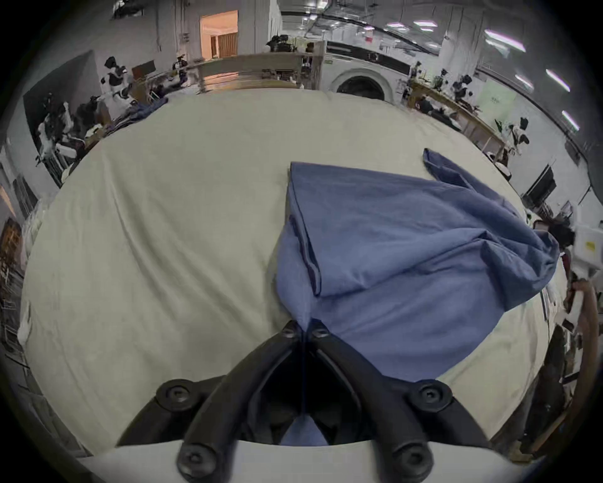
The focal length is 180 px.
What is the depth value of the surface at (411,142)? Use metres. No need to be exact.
0.35 m or so.
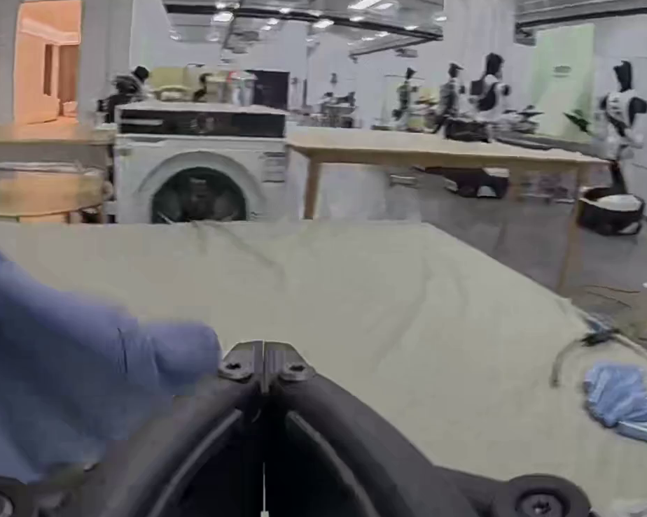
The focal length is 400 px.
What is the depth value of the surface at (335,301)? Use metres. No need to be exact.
0.66 m or so.
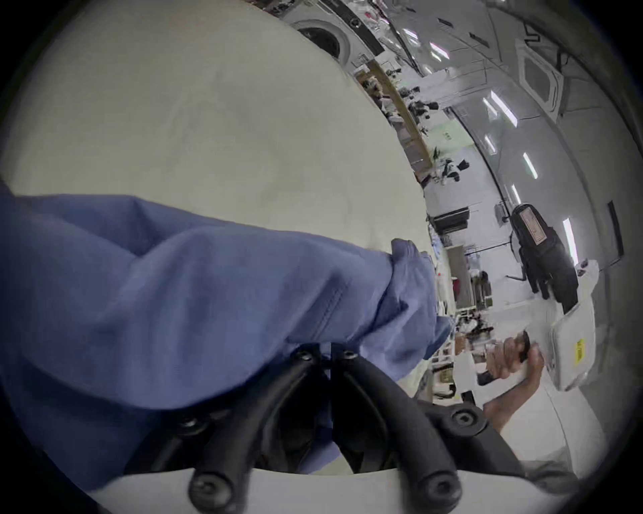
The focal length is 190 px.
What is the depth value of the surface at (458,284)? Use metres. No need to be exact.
2.94 m or so.
